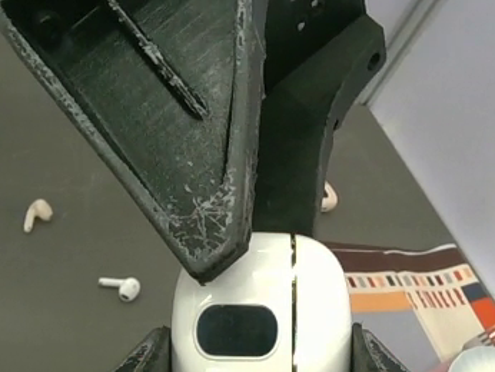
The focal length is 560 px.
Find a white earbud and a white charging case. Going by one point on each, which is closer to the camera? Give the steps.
White earbud: at (129, 288), depth ≈ 44.6 cm
White charging case: at (262, 334), depth ≈ 13.0 cm
Comparison: 13.0 < 44.6
Closer: white charging case
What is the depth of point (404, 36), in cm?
86.6
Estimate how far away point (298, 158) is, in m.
0.200
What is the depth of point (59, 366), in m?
0.387
